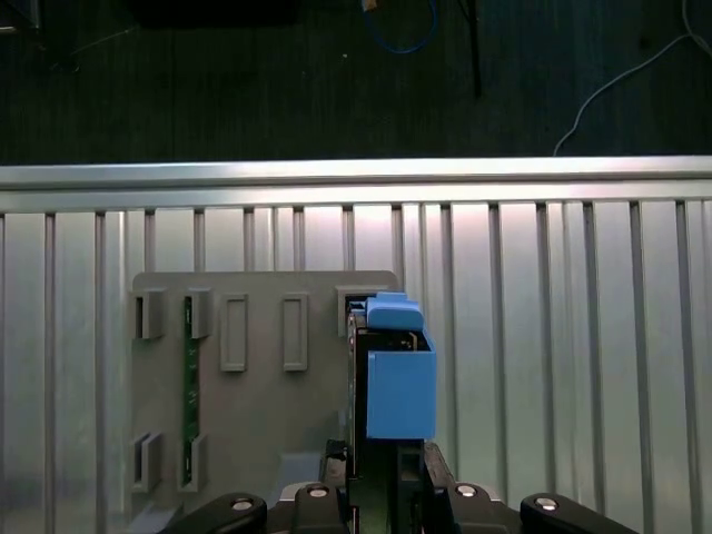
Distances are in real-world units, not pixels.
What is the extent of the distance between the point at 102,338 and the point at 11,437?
104 mm

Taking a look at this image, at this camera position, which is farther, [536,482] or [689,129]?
[689,129]

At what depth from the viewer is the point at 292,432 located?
0.339m

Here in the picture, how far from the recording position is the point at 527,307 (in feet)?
1.174

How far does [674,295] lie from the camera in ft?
1.187

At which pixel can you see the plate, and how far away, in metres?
(261, 446), 0.338 metres

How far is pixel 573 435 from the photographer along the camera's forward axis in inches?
13.95

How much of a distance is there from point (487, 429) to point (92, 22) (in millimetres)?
1405

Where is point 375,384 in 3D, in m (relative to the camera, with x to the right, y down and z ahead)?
(0.005, 0.031, 0.123)

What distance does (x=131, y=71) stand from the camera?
1.168 m

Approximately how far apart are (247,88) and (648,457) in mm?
1172

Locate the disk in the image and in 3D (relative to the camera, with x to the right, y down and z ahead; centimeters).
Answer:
(399, 379), at (1.2, 3.0, 12.3)

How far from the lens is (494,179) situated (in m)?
0.362

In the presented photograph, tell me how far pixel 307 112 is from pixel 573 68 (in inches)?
29.88

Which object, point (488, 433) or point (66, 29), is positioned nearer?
point (488, 433)

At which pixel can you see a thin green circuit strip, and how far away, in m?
[190, 389], 0.323 m

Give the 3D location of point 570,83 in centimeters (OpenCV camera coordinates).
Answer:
(60.0, -53.0, 122.5)

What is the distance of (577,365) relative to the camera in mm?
357

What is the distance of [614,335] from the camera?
35.9 cm
